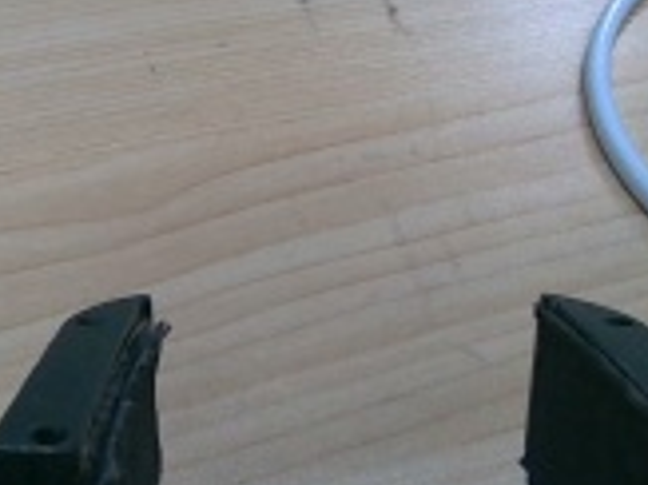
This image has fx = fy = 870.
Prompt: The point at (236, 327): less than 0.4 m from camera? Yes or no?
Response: yes

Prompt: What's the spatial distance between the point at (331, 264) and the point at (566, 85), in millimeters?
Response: approx 78 mm

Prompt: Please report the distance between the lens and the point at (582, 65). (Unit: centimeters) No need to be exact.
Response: It's roughly 22 cm from the lens.

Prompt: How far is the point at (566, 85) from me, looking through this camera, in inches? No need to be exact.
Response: The point at (566, 85) sits about 8 in away.

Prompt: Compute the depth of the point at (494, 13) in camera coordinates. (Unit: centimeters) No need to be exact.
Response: 23 cm.

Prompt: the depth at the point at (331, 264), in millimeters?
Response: 178 mm from the camera.

